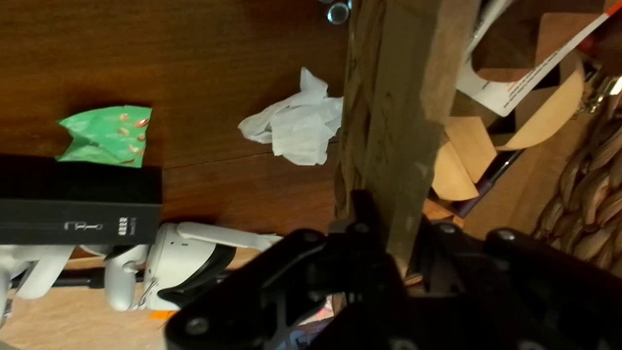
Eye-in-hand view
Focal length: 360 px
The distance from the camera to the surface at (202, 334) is 0.080 meters.
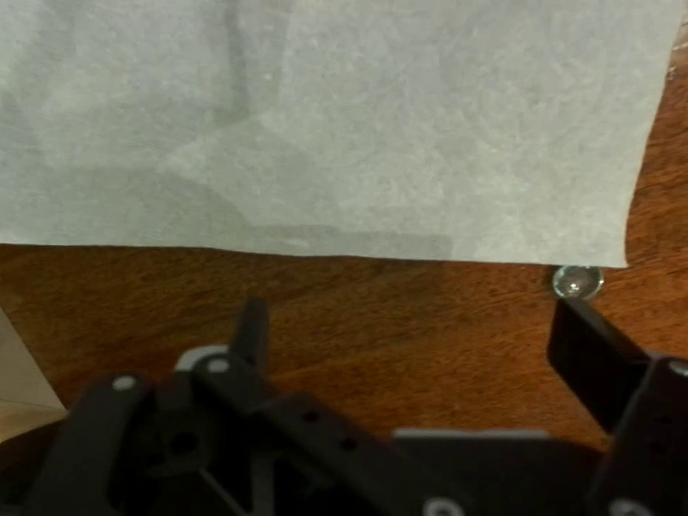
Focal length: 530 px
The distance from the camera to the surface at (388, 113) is 0.206 meters.
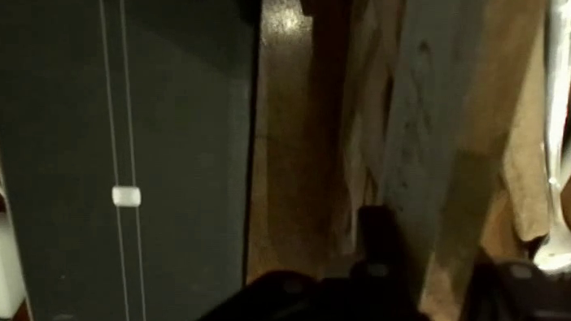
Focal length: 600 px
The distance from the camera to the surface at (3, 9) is 0.179 meters.
